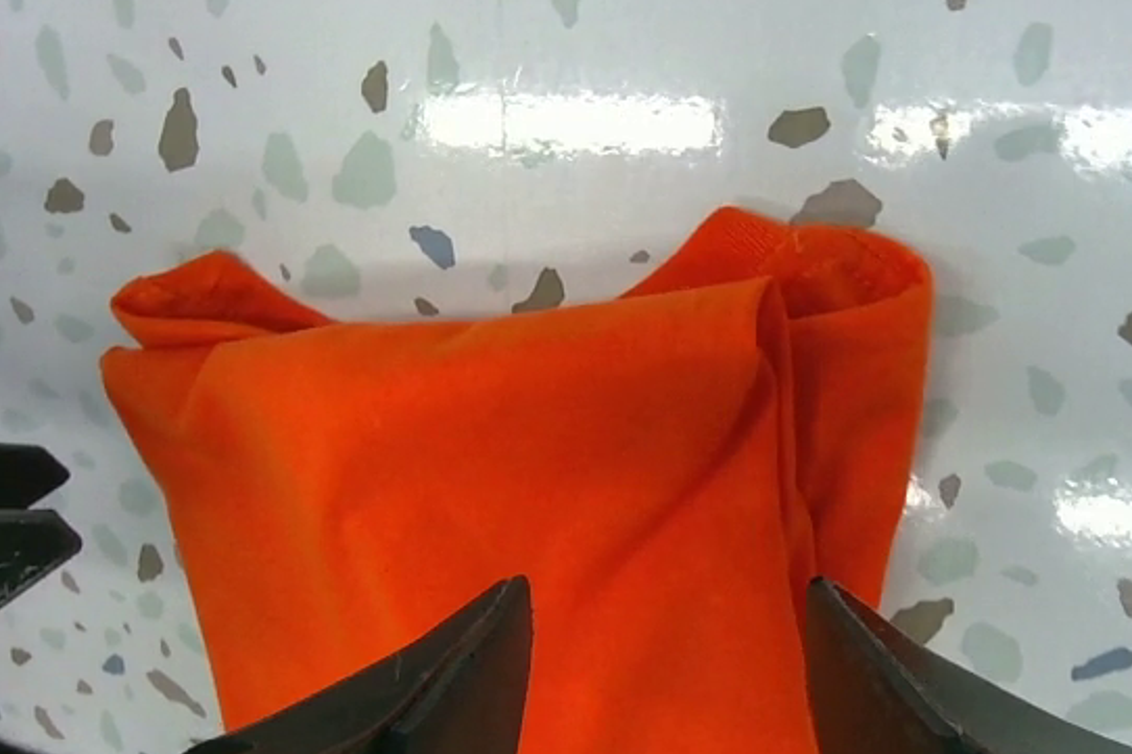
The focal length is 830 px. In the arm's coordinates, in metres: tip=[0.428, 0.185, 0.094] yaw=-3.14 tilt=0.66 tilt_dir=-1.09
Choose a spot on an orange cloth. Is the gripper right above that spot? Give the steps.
Orange cloth: pixel (671, 452)
Spot straight below the gripper: (739, 515)
Offset right in the picture ≈ -0.016 m
Offset up in the picture ≈ 0.015 m
Picture right, in the arm's axes = (cos(yaw), sin(yaw)) = (cos(-3.14), sin(-3.14)) = (-1.000, -0.002)
Picture up, in the arm's axes = (-sin(yaw), cos(yaw)) = (0.002, -1.000)
Move = offset right * picture right + offset up * picture up = -0.016 * (-1.000, -0.002) + 0.015 * (0.002, -1.000) = (0.016, -0.015) m
Target = tip + move = (0.428, 0.185) + (0.016, -0.015) = (0.444, 0.170) m
Distance to move = sqrt(0.016^2 + (-0.015)^2) = 0.022 m
Lined up (within 0.02 m)? 0.022 >= 0.02, so no
